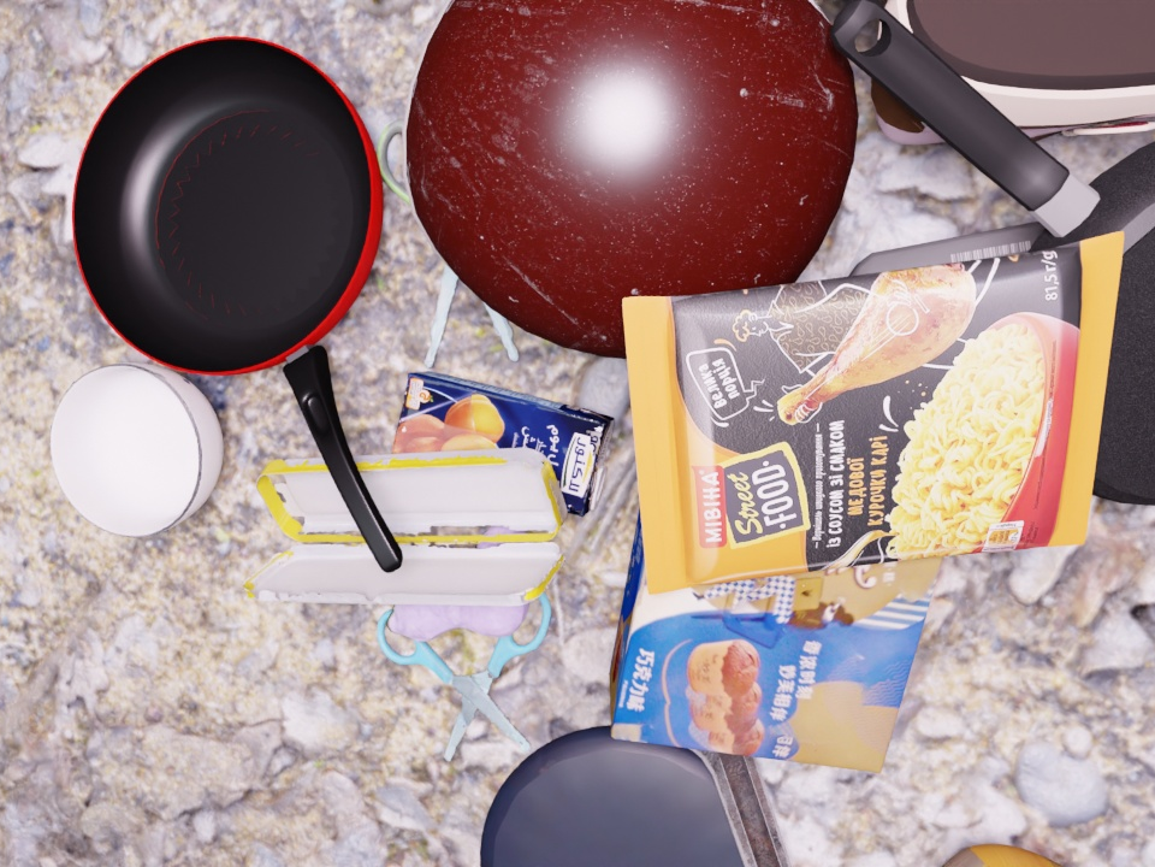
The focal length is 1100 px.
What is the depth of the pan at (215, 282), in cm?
68.6
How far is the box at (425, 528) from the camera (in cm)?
67.3
